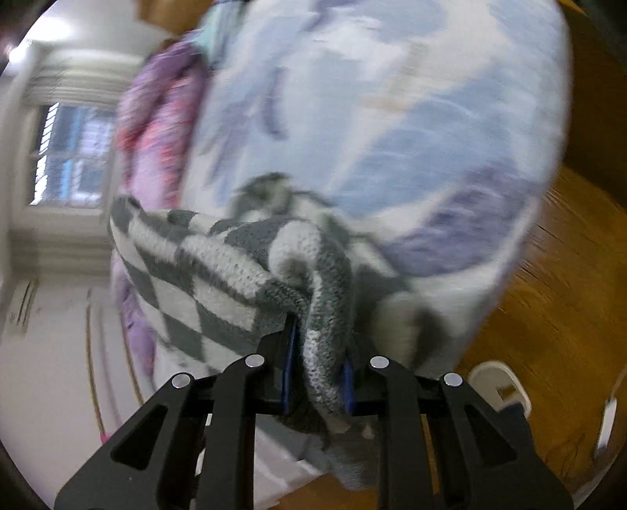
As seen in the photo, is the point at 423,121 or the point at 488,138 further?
the point at 423,121

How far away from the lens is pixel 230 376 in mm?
65

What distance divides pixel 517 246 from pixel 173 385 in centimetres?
20.6

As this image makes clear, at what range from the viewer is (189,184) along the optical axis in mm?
585

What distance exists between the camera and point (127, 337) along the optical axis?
1144 millimetres

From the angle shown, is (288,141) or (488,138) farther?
(288,141)

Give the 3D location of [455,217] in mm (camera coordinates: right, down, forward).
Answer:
(108, -28, 159)

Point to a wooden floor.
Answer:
[556,297]

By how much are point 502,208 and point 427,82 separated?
13.6cm

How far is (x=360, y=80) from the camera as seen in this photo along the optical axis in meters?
0.219

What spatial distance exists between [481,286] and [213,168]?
1.695 ft

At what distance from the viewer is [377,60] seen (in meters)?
0.201

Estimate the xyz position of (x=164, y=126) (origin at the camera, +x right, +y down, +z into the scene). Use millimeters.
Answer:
(-451, -386, 557)

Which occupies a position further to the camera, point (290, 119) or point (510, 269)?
point (290, 119)

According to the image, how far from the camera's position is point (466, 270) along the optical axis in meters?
0.153

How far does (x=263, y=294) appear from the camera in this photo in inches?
3.87

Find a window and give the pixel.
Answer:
[66, 156]

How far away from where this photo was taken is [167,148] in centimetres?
57.5

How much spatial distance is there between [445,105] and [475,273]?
0.143 metres
